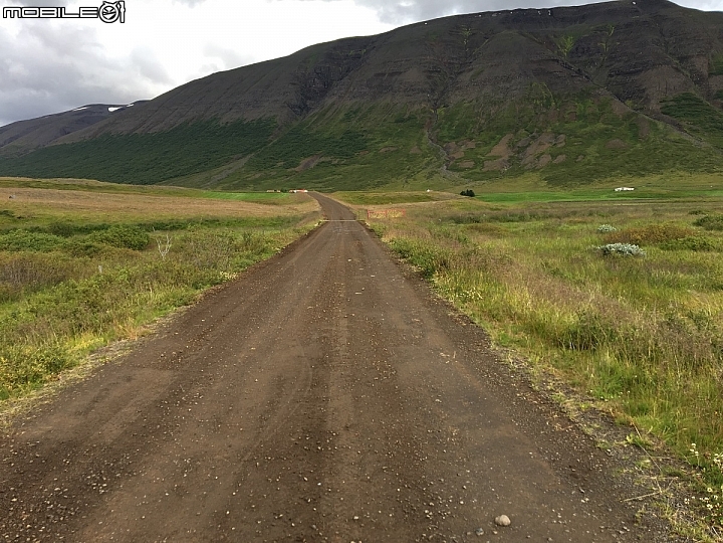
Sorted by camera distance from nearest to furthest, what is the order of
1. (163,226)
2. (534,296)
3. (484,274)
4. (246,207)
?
(534,296), (484,274), (163,226), (246,207)

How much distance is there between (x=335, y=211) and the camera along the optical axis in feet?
204

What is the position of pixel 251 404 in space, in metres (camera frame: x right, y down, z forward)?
(-1.44, 1.74, 5.57)

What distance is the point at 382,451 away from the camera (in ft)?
14.7

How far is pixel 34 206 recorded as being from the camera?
47625 millimetres

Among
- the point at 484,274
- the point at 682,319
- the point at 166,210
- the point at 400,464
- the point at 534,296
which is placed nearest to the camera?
the point at 400,464

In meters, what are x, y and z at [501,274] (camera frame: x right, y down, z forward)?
(4.22, 0.08, 12.84)

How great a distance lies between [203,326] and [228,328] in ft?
2.04

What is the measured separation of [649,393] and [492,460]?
271 centimetres

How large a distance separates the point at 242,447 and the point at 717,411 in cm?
536

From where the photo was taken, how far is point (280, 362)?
7.09 m

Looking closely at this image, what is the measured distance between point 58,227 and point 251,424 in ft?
135

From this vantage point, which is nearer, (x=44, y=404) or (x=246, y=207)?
(x=44, y=404)

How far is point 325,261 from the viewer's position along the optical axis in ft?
60.2

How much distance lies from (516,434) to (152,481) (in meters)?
3.79

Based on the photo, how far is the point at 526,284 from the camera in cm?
1148

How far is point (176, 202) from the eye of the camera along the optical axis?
72.9m

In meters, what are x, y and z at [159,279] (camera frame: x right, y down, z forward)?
(-6.43, 0.24, 13.55)

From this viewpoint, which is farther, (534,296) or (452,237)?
(452,237)

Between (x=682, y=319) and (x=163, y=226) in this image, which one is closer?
(x=682, y=319)

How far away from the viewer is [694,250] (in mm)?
20453

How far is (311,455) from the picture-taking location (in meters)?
4.42

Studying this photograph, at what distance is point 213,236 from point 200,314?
1689 centimetres
